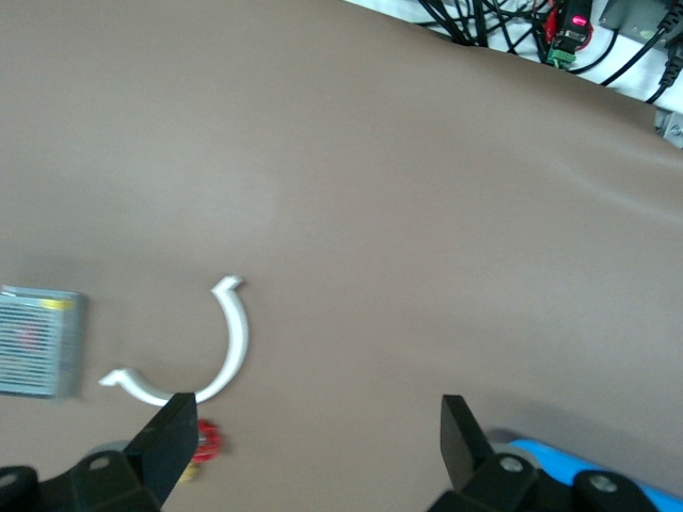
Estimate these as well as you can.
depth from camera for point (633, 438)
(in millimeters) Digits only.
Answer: 466
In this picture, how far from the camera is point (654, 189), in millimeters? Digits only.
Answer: 463
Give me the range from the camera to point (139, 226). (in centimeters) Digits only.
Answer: 49.7
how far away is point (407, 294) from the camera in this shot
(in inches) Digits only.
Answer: 18.9
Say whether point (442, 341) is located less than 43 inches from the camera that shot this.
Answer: Yes.
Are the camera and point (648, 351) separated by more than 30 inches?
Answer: No.
